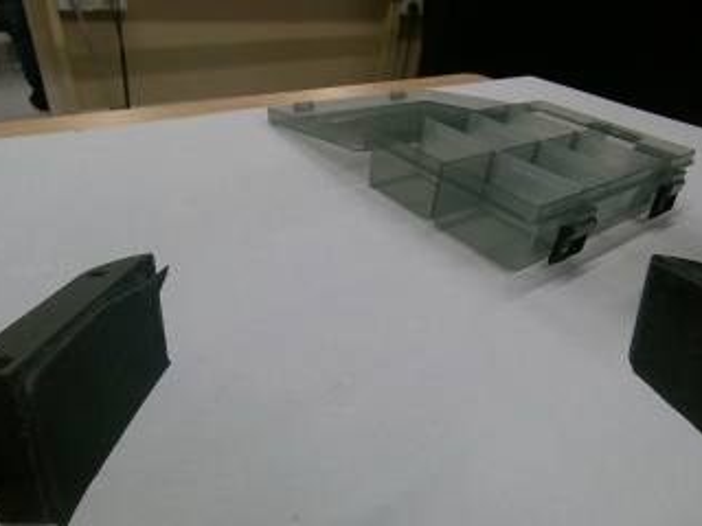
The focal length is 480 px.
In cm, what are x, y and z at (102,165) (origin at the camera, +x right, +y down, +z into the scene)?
(-16.8, -6.6, 31.9)

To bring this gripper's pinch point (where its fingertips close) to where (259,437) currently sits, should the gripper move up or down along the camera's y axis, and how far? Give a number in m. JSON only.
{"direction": "down", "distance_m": 0.058}

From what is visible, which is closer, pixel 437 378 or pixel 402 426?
pixel 402 426

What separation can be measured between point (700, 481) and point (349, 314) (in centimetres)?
14.5

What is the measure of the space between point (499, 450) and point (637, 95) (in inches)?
45.06

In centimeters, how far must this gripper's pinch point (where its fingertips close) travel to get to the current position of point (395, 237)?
17.2

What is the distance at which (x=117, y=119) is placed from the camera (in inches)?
17.48

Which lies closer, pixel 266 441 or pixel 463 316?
pixel 266 441

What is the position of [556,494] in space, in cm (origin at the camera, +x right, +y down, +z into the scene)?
(6.8, 7.7, 15.7)

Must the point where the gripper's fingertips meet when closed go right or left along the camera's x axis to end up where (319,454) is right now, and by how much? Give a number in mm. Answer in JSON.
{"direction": "left", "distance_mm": 19}

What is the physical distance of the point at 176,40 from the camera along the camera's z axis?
145.8cm

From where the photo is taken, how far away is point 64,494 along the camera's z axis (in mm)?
65

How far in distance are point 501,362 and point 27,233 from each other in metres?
0.245

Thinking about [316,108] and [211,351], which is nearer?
[211,351]

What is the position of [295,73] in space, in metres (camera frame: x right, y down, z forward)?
(-0.205, -0.694, 1.737)

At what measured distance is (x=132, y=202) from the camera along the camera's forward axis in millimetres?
284

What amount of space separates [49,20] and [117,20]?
168mm

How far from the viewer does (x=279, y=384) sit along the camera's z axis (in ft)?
0.601

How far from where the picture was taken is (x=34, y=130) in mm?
405

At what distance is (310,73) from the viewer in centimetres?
177.0

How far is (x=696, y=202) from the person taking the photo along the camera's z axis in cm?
36.8

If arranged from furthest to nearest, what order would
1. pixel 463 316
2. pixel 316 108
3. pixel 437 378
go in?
pixel 316 108, pixel 463 316, pixel 437 378

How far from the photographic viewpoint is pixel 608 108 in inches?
22.77

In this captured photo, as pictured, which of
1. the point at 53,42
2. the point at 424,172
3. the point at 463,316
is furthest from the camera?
the point at 53,42

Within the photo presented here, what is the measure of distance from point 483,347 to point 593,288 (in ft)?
0.292

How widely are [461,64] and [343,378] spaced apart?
1.492 metres

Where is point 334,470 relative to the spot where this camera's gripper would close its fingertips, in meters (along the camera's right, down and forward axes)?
(-0.014, 0.066, 0.044)
